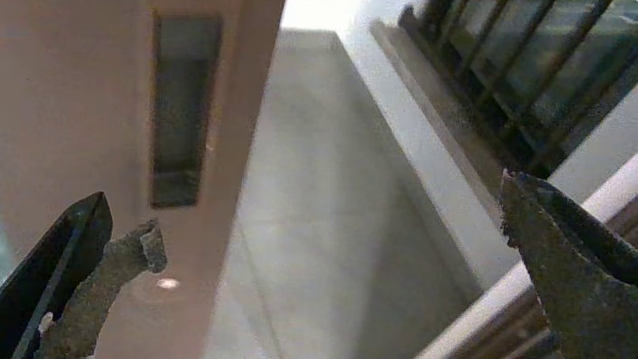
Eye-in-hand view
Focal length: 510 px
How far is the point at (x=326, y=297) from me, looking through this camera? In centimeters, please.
132.2 cm
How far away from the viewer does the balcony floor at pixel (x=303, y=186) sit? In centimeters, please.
151.4 cm
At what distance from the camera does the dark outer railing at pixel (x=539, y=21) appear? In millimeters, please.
1364 mm
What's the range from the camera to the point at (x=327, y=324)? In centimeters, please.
127.5 cm
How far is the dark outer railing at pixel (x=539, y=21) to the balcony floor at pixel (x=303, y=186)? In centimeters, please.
75.0 cm
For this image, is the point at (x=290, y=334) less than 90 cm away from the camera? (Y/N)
N
